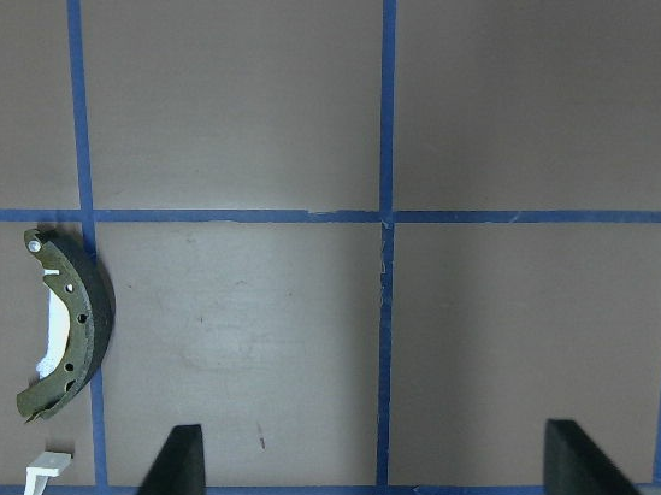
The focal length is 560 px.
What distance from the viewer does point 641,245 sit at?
0.46 metres

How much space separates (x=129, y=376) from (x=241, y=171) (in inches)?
7.69

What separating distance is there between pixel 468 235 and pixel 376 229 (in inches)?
2.96

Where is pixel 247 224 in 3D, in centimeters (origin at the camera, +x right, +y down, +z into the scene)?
(-6.7, -1.8, 44.7)

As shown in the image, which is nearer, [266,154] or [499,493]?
[266,154]

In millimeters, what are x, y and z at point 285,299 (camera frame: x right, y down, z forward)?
(-36, 42, 458)

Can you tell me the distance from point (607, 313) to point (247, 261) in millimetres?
299

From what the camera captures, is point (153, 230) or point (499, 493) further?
point (499, 493)

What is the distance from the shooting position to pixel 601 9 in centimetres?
42.3

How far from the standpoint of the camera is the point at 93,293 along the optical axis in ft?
1.42

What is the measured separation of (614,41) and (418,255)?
224 mm

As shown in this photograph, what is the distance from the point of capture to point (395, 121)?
435 mm

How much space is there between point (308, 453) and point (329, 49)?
1.091ft

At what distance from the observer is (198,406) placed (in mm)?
472

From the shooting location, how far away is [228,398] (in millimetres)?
471

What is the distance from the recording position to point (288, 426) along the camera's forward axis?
18.76 inches

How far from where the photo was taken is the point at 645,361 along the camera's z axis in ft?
1.55

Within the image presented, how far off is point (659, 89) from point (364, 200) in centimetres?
24.6

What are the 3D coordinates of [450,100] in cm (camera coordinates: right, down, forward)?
(9.4, -11.4, 43.3)

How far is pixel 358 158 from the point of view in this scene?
439 mm

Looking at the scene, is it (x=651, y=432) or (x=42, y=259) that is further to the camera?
(x=651, y=432)
